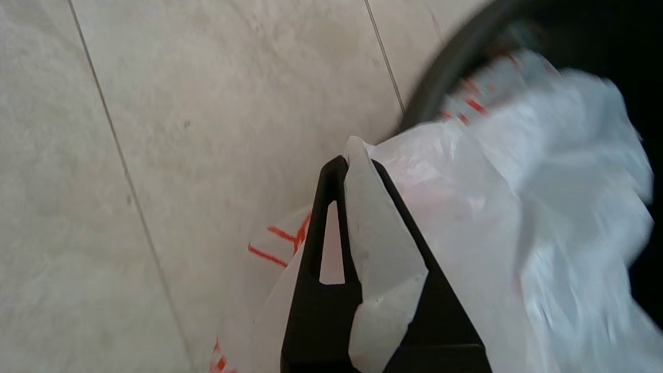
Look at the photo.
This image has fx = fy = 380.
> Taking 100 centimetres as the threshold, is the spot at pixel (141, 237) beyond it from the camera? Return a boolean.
False
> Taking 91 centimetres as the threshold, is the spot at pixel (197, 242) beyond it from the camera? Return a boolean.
False
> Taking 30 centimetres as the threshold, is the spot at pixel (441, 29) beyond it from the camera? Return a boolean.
True
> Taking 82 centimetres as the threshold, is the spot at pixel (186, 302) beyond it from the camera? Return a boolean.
False
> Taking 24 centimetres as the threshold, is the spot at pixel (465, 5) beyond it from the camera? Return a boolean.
True
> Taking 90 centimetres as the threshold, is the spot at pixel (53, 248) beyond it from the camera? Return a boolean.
False
